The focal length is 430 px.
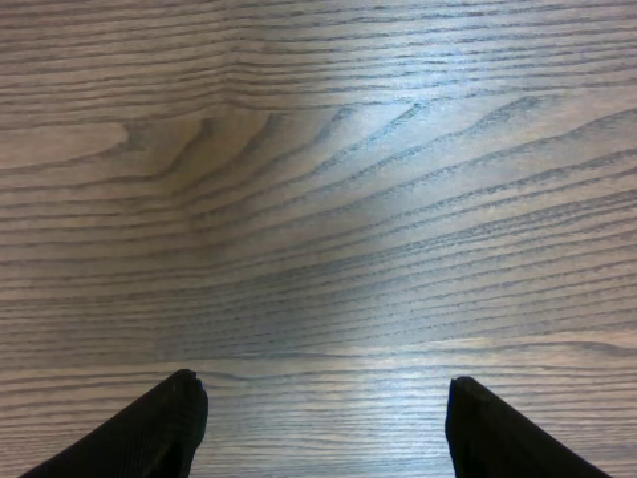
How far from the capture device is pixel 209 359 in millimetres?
227

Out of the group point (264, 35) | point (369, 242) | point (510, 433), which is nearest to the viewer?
point (510, 433)

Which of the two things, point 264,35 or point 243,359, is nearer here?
point 264,35

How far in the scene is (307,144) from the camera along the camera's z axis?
198mm

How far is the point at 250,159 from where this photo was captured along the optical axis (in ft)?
0.656

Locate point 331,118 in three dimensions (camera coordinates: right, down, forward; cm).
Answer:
(0.6, -5.4, 19.5)

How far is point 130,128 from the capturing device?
197 millimetres

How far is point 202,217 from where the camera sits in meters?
0.207

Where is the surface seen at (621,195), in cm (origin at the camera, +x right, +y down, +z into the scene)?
(14.6, -2.1, 20.3)

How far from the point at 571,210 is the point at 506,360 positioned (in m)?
0.084

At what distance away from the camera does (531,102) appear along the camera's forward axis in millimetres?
192

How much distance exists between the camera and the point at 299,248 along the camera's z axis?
0.211 meters

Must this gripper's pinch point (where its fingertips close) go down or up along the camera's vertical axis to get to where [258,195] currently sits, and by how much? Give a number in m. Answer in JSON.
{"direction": "up", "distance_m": 0.054}

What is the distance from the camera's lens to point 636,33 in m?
0.184

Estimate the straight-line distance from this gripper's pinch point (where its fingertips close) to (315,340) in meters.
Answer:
0.130

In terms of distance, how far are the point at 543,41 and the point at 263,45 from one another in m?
0.122

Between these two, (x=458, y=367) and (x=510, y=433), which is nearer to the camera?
(x=510, y=433)

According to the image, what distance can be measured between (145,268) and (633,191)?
0.240 meters

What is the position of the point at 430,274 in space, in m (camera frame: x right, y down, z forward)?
(0.056, 0.018, 0.214)

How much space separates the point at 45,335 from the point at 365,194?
7.07 inches

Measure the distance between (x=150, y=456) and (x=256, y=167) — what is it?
0.483 feet

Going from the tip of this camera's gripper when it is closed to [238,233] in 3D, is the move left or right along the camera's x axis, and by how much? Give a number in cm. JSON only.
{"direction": "left", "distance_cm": 4.0}

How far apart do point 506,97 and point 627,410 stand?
186 millimetres

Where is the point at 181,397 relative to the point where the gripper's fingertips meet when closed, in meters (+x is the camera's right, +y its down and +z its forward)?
(-0.028, -0.003, -0.011)

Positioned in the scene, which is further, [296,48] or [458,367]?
[458,367]

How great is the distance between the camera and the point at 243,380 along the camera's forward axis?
0.230 m

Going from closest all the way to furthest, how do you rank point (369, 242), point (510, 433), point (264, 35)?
point (510, 433), point (264, 35), point (369, 242)
